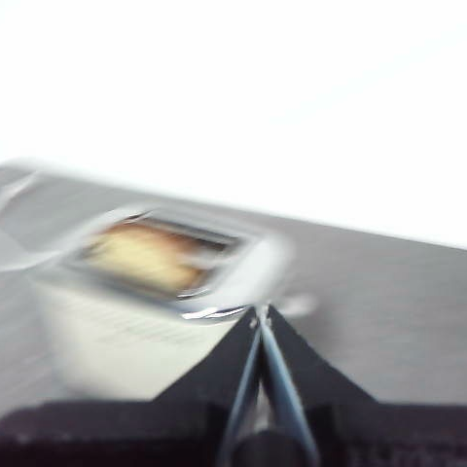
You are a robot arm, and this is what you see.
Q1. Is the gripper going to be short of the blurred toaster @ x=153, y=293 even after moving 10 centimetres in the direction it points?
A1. yes

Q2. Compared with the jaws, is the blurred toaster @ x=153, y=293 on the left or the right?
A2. Hmm, left.

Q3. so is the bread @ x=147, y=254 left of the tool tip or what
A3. yes

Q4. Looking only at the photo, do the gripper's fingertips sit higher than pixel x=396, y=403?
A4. Yes.

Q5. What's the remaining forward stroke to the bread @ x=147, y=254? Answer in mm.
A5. Close to 320 millimetres.

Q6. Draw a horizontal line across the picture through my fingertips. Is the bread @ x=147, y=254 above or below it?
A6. The bread @ x=147, y=254 appears above the fingertips in the picture.

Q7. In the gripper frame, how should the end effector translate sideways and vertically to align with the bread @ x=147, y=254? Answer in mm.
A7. The gripper should go 121 millimetres left and 118 millimetres down.

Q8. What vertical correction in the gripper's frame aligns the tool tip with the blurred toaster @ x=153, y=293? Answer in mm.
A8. Go 131 millimetres down.

